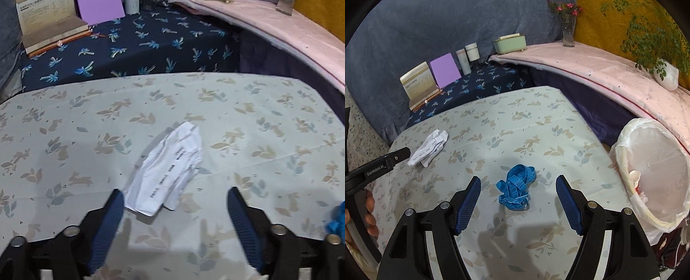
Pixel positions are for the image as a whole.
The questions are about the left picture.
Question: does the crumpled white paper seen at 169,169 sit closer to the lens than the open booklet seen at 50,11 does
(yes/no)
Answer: yes

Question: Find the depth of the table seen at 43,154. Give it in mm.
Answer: 220 millimetres

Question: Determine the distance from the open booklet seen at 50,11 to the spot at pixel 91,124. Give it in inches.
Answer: 22.1 inches

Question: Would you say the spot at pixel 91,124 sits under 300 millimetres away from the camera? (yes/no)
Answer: yes

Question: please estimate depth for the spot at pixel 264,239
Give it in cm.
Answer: 7.0 centimetres

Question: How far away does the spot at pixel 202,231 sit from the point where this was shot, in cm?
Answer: 17.4 centimetres

